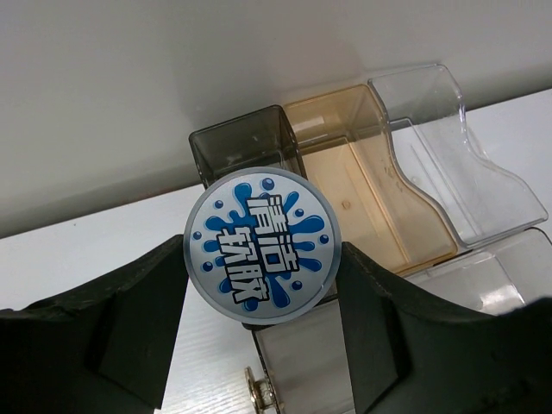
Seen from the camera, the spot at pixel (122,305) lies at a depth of eight centimetres.
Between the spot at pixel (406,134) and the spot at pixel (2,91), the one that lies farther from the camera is the spot at pixel (406,134).
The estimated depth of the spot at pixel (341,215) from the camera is thirty-two centimetres.
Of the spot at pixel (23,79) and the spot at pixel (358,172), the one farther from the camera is the spot at pixel (358,172).
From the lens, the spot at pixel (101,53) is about nineteen centimetres away.
